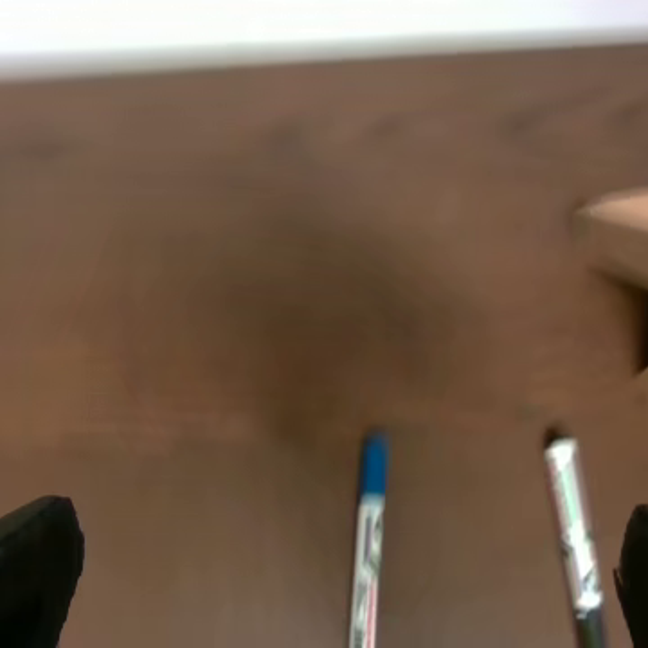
What's the remaining forward stroke to the blue marker at pixel (371, 501)? Tell me briefly. Around 201 millimeters to go.
Looking at the image, how far left or right of the fingertips is the blue marker at pixel (371, 501)? Tell me briefly. About 15 millimeters right, I think.
Tool tip moves 150 millimeters along its heading. Still short of the blue cap at pixel (375, 456) afterwards? True or false? true
Please say if the blue cap at pixel (375, 456) is on the left or right of the tool. Tell me briefly. The blue cap at pixel (375, 456)? right.
